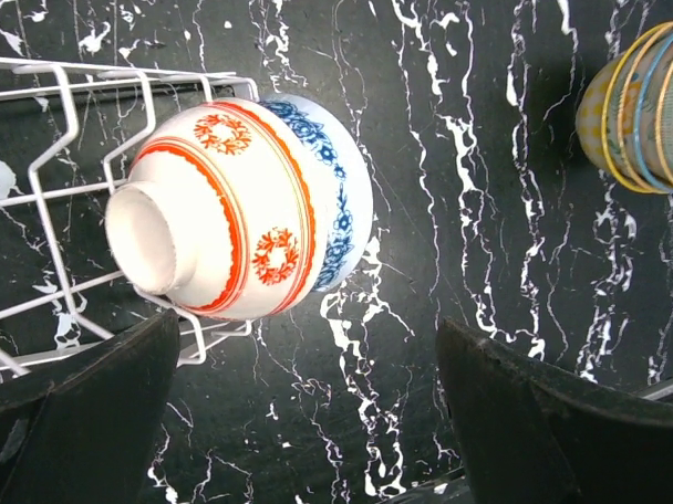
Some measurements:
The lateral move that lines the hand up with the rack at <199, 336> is 54 mm to the left.
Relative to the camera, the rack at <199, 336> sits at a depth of 218 mm.
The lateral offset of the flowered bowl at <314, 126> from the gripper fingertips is 3 mm to the right.
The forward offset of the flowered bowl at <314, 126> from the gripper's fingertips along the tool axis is 105 mm.
